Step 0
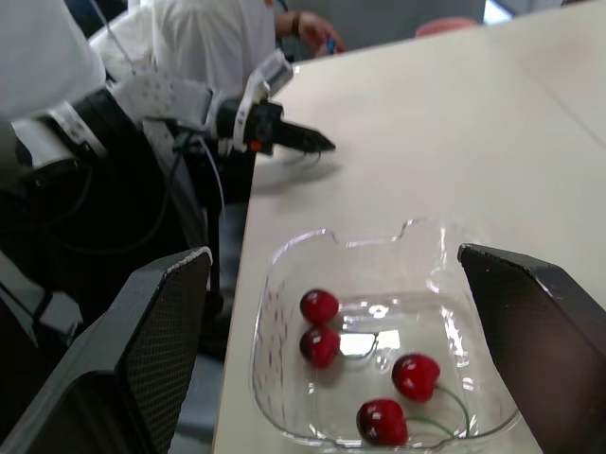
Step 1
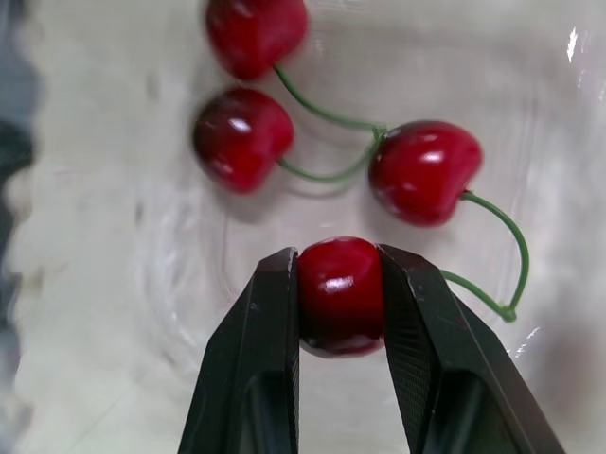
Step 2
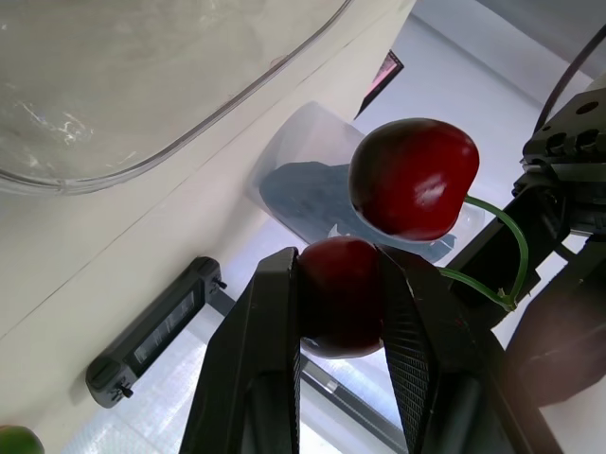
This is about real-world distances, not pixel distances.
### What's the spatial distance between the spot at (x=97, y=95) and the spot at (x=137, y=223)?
13 cm.

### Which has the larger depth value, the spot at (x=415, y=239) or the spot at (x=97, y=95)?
The spot at (x=97, y=95).

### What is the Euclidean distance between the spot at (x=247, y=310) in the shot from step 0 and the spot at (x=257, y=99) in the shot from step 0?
25 cm.

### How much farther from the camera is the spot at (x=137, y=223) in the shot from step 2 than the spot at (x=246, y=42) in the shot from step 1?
16 cm.

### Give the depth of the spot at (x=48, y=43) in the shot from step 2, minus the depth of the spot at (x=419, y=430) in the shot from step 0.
-12 cm.

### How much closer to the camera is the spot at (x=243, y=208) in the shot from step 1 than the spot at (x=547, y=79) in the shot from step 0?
35 cm.

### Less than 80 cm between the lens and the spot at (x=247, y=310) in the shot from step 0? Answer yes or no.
Yes.

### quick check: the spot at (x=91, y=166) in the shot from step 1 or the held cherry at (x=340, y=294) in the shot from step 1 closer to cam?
The held cherry at (x=340, y=294) in the shot from step 1.

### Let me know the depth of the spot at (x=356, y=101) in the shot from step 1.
13 cm.

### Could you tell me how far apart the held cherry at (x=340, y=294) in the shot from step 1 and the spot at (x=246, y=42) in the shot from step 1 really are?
8 cm.

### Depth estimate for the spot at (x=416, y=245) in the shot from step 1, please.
13 cm.

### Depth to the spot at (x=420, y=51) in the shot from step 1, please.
12 cm.

